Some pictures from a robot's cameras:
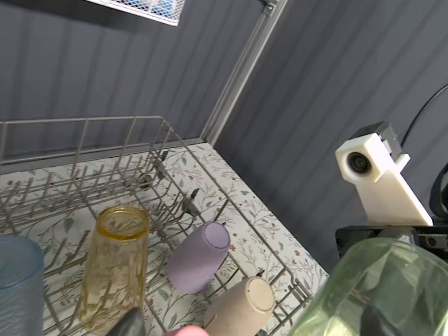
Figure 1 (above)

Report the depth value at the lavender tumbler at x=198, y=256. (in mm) 461
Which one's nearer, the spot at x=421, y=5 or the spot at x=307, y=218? spot at x=421, y=5
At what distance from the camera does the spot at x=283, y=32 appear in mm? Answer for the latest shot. 773
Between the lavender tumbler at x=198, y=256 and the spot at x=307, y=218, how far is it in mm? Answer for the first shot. 455
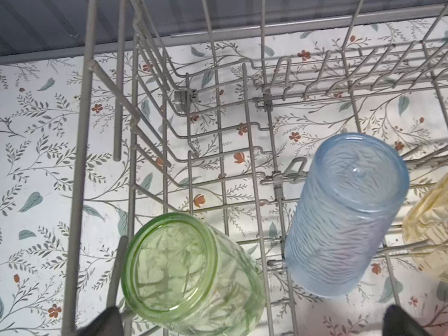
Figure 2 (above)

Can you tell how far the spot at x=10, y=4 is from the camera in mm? 427
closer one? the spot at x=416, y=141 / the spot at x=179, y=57 spot at x=416, y=141
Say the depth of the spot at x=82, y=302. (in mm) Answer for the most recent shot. 363
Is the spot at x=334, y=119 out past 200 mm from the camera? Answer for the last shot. Yes
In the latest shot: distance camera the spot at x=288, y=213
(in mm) 361
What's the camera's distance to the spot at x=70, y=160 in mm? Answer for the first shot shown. 642
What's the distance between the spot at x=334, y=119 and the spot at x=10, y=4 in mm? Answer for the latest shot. 476
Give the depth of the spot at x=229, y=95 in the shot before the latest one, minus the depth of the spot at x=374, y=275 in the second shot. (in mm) 577
